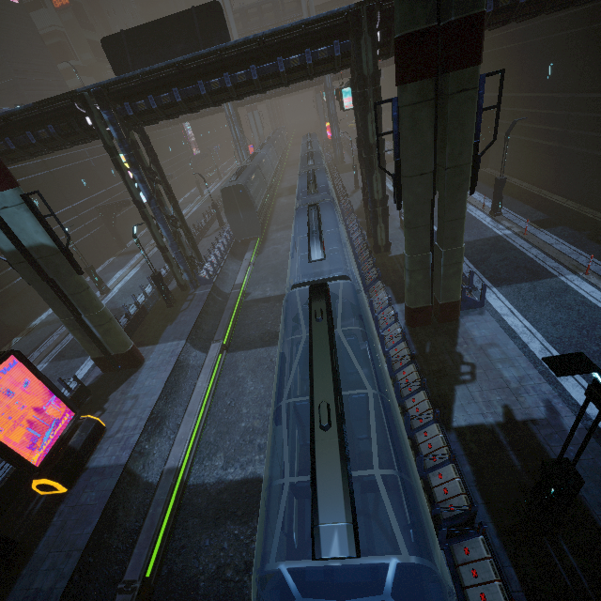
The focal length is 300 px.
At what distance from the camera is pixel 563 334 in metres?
11.4

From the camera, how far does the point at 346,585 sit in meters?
6.02

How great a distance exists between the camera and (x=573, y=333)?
37.2 ft

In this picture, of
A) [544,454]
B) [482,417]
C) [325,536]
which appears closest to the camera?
[325,536]

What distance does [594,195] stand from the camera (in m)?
18.2

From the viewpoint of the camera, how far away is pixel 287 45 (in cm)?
1371

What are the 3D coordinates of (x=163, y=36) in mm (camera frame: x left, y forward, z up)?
(8184, 18000, 15834)

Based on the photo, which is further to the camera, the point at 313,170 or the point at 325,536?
the point at 313,170

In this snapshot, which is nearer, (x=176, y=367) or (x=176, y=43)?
(x=176, y=367)

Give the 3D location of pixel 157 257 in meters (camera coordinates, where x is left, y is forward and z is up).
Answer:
(13.78, 28.92, 4.11)

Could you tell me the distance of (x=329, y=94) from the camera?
3950 centimetres

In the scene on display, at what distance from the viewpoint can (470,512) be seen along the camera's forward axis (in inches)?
272

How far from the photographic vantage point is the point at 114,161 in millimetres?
16875

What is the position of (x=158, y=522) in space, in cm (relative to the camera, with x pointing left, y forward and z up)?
(449, 949, -702)

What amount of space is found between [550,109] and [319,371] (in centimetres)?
2626

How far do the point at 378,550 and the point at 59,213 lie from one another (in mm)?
33962

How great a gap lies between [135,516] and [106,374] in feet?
26.0

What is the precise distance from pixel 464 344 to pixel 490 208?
1460 cm

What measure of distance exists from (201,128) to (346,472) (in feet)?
250

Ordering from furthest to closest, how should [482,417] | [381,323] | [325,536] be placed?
1. [381,323]
2. [482,417]
3. [325,536]

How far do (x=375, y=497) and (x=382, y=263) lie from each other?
14872mm

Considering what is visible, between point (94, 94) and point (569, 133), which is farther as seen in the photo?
point (569, 133)

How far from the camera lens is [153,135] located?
45156mm
